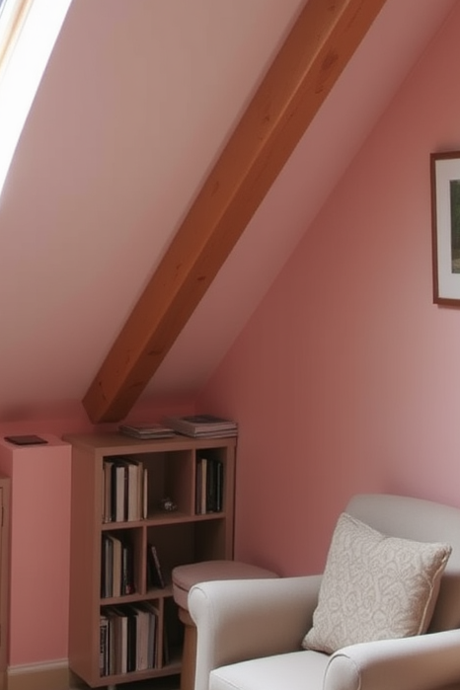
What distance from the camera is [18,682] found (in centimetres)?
473

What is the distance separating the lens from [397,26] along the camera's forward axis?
3.81m

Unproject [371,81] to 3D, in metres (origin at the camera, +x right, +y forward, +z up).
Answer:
(0.46, 3.99, 0.85)

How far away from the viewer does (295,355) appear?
4.66 m

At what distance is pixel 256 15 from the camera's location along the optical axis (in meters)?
3.53

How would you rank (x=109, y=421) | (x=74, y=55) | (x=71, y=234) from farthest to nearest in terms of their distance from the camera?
(x=109, y=421) > (x=71, y=234) > (x=74, y=55)

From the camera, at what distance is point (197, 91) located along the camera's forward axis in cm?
370

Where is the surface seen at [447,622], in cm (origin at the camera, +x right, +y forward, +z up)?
(60, 362, -76)

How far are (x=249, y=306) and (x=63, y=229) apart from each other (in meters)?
1.05

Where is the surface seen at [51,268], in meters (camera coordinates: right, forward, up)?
(-0.61, 4.19, 0.26)

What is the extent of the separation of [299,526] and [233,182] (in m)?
1.40

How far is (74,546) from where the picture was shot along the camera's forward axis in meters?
4.80

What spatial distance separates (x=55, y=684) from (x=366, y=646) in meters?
1.90

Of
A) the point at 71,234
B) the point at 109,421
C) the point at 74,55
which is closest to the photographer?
the point at 74,55

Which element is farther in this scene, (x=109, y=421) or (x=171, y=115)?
(x=109, y=421)

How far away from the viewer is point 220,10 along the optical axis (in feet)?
11.3

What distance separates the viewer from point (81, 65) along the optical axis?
344cm

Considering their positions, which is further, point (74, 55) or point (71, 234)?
point (71, 234)

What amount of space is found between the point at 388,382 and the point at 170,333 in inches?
33.2

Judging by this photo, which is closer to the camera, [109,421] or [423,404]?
[423,404]

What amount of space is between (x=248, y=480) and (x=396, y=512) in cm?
106

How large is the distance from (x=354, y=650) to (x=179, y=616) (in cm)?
171

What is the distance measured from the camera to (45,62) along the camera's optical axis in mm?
3390
